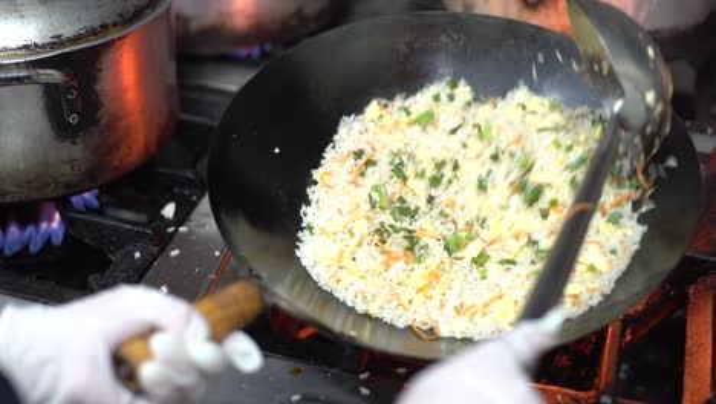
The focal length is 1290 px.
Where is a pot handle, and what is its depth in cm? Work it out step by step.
Pixel: (216, 317)
Edges: (115, 369), (260, 293)
Size in the image = √((260 − 115)² + (369 − 293)²) = 164 px
Actual size ≈ 10.1 cm
Depth = focal length × actual size / size in the image = 1290 × 10.1 / 164 = 79.4 cm
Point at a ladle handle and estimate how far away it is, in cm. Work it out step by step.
Pixel: (574, 227)
Edges: (534, 319), (617, 114)
Size in the image = √((617 − 534)² + (319 − 114)²) = 221 px
Actual size ≈ 14.8 cm
Depth = focal length × actual size / size in the image = 1290 × 14.8 / 221 = 86.4 cm
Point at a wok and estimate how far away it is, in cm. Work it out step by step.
Pixel: (393, 68)
Edges: (214, 150), (696, 159)
Size in the image = √((696 − 214)² + (159 − 150)²) = 482 px
Actual size ≈ 41.3 cm
Depth = focal length × actual size / size in the image = 1290 × 41.3 / 482 = 110.5 cm
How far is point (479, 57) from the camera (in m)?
1.16
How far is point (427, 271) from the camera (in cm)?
98.8
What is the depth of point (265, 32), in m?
1.31
